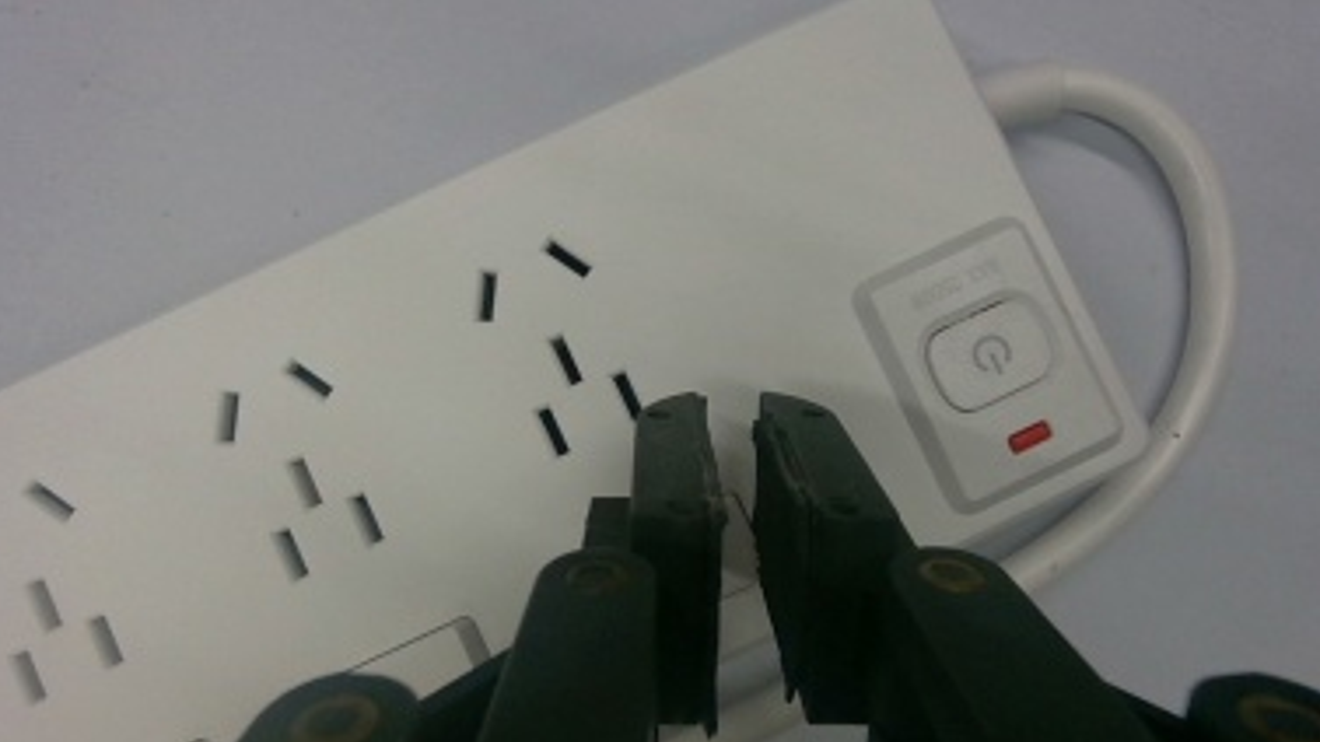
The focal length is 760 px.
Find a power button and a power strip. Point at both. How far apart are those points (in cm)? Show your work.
Power button: pixel (989, 351), depth ~ 11.3 cm
Power strip: pixel (260, 505), depth ~ 11.6 cm
Gap across the image ~ 11.3 cm
Depth gap = 11.6 - 11.3 = 0.3 cm
Distance = sqrt(gap across the image**2 + depth gap**2) = sqrt(11.3**2 + 0.3**2) = 11.3 cm
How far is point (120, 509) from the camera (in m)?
0.116
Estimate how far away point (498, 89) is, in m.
0.143
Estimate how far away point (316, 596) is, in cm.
11.5
